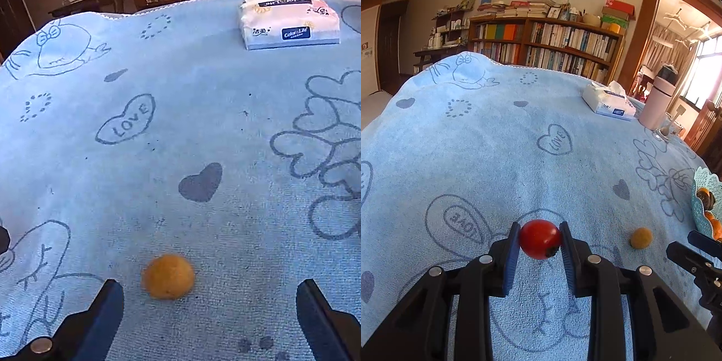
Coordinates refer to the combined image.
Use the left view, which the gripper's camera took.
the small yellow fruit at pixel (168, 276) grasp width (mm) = 30
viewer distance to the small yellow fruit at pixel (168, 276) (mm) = 158
